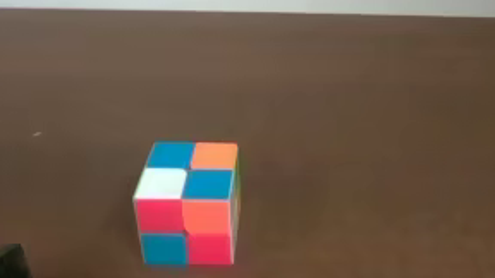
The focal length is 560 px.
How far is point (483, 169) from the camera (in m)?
0.39
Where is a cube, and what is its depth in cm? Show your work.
Pixel: (189, 184)
Edge pixels: (187, 143), (187, 265)
Span in pixels = 265 - 143 = 122 px
Physical span ≈ 6.7 cm
Depth = focal length × physical span / span in pixels = 560 × 6.7 / 122 = 30.8 cm
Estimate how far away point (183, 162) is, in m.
0.31
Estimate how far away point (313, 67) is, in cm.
51.5
